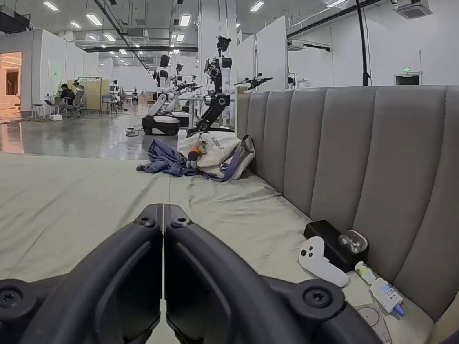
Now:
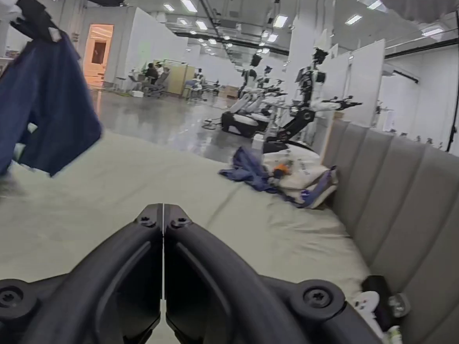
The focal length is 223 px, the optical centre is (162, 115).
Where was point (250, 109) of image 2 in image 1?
[170, 108]
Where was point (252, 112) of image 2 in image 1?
[172, 111]
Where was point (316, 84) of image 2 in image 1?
[223, 70]
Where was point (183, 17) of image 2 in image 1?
[91, 32]
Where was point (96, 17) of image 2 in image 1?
[4, 45]
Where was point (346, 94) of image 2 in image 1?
[256, 73]
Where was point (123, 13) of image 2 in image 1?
[30, 37]
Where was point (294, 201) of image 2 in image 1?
[215, 177]
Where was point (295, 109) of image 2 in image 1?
[209, 97]
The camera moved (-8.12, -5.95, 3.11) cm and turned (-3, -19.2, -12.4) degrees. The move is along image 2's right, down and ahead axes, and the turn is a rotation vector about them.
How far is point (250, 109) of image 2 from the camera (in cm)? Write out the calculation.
In image 1: (170, 108)
Lens distortion: small
Without the rotation = (170, 108) rotated by (3, 19.2, 12.4) degrees = (251, 106)
Disparity in y = 106 - 109 = -3 px, too small to triangulate
Depth by eye ≈ 444.6 cm
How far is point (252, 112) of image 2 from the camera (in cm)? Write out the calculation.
In image 1: (172, 111)
Lens distortion: small
Without the rotation = (172, 111) rotated by (3, 19.2, 12.4) degrees = (253, 110)
Disparity in y = 110 - 112 = -2 px, too small to triangulate
Depth by eye ≈ 456.5 cm
